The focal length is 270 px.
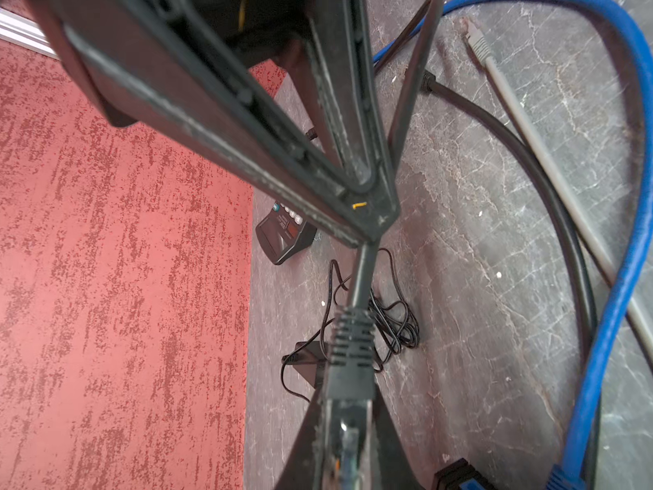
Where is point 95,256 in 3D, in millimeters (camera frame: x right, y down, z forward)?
(-379, 17, 485)

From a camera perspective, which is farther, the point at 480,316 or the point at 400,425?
the point at 400,425

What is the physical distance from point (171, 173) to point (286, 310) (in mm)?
396

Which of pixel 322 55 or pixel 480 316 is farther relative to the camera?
pixel 480 316

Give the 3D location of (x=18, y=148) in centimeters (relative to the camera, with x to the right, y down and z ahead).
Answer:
(-49.6, -14.7, 48.2)

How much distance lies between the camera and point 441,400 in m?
0.18

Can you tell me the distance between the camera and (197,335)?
52.4 cm

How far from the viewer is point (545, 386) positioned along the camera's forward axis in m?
0.13

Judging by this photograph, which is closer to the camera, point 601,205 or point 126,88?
point 126,88

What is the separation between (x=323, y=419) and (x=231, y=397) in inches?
20.89

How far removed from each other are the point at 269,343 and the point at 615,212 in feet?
1.39

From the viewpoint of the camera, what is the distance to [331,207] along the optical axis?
7.1 cm

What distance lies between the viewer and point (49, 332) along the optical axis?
42.7cm

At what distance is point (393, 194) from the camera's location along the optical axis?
81mm

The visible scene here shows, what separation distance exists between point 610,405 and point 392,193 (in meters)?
0.13

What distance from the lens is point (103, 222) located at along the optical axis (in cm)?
50.7

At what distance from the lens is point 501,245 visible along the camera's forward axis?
0.16 m

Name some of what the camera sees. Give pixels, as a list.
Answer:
- grey cable [550, 170]
